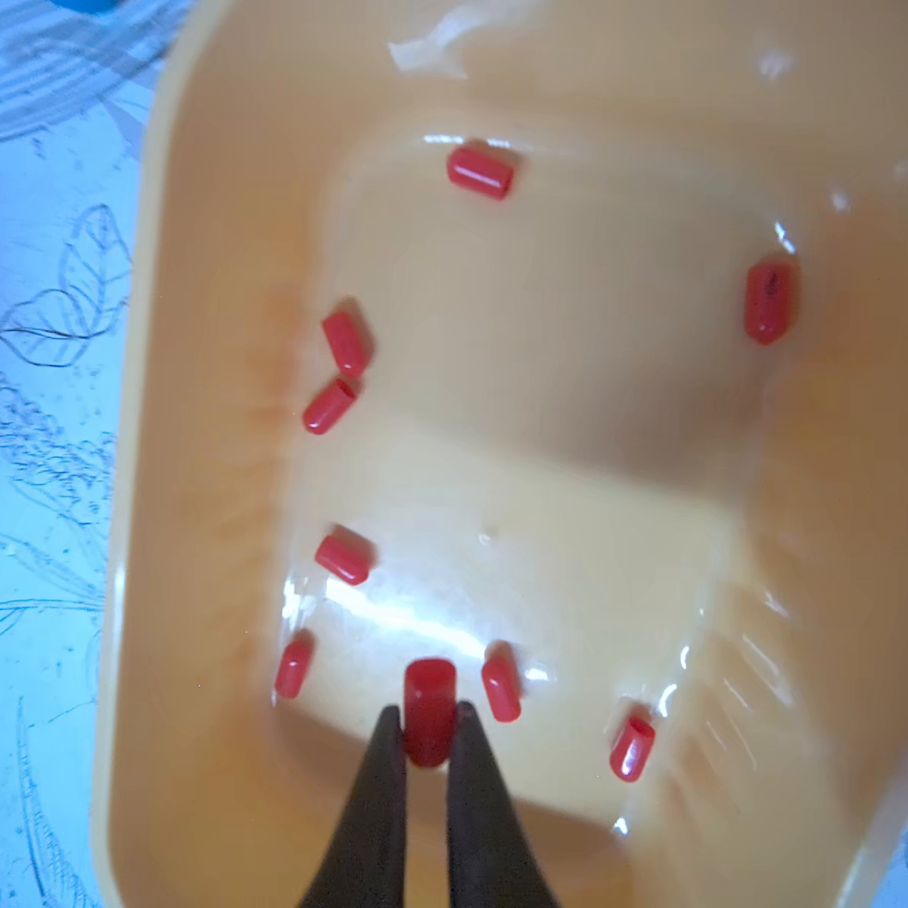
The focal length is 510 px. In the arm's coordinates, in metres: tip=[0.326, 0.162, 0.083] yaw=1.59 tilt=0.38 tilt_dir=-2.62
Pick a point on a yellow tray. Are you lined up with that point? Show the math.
Yellow tray: pixel (733, 527)
Where the gripper would land: (470, 580)
Offset right in the picture ≈ 0.076 m
Offset up in the picture ≈ 0.022 m
Picture right, in the arm's axes = (cos(yaw), sin(yaw)) = (cos(1.59), sin(1.59)) = (-0.019, 1.000)
Picture up, in the arm's axes = (-sin(yaw), cos(yaw)) = (-1.000, -0.019)
Move = offset right × picture right + offset up × picture up = 0.076 × (-0.019, 1.000) + 0.022 × (-1.000, -0.019) = (-0.023, 0.076) m
Goal = tip + move = (0.326, 0.162) + (-0.023, 0.076) = (0.303, 0.238) m
Length of the move = √((-0.023)² + 0.076²) = 0.079 m
Lined up (within 0.02 m)? 0.079 ≥ 0.02, so no
